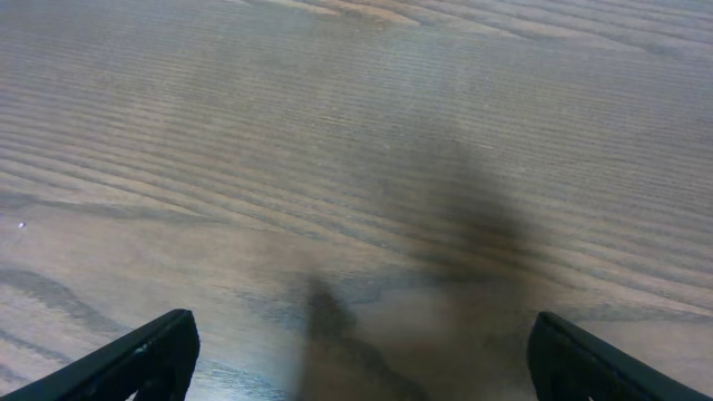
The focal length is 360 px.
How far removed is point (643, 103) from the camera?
22.8 cm

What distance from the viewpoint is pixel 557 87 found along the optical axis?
9.27 inches

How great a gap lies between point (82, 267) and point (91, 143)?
0.083 meters

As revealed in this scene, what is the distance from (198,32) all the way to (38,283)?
0.193 meters

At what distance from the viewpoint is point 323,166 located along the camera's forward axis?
211mm

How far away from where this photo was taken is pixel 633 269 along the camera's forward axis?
0.180 m

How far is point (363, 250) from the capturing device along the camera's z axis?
188 mm

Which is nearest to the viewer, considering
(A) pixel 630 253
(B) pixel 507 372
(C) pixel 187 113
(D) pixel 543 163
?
(B) pixel 507 372

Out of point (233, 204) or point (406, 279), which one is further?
point (233, 204)

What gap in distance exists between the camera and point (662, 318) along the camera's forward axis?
169 mm

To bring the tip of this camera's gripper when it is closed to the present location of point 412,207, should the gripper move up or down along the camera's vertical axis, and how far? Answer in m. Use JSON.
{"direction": "up", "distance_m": 0.030}

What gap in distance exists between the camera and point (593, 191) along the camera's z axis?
20.0 centimetres

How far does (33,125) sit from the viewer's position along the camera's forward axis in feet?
0.757

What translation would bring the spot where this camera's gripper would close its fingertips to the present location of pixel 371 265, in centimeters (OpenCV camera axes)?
(0.7, -0.1, 8.9)

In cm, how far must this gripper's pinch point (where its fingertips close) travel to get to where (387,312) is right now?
8.2

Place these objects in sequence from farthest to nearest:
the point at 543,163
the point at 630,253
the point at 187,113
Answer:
1. the point at 187,113
2. the point at 543,163
3. the point at 630,253

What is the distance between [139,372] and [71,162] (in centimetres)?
20.2

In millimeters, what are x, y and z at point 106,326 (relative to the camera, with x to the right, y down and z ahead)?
(-122, 61, 173)

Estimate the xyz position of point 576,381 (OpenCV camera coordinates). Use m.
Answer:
(0.046, 0.038, 0.076)

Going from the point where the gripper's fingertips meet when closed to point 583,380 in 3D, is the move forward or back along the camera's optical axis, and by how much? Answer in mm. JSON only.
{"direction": "back", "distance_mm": 22}

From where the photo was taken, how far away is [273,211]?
0.654ft

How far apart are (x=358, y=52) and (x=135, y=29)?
172mm

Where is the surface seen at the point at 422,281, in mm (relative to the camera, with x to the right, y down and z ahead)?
(32, 40, 180)

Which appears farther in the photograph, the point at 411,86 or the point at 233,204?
the point at 411,86

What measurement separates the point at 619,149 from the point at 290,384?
0.731ft
